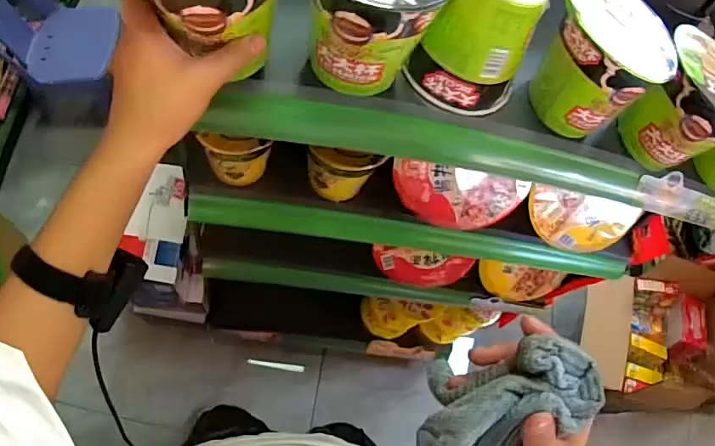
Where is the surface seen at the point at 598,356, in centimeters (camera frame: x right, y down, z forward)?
(63.8, 32.6, 122.7)

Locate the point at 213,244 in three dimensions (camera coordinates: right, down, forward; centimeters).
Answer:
(-25.9, 3.8, 92.1)

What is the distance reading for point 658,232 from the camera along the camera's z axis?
736 mm

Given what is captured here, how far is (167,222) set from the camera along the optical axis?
40.15 inches

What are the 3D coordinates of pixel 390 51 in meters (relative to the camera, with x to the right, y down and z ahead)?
(0.029, -0.137, 0.405)

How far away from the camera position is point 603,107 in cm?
43.7

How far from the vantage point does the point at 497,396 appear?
1.048 feet

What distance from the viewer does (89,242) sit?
1.093ft

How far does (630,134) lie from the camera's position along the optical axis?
0.51 metres

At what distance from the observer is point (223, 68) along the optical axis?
0.36 meters

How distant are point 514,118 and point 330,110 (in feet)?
0.62

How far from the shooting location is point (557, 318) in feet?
5.34

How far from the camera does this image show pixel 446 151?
54.1 centimetres
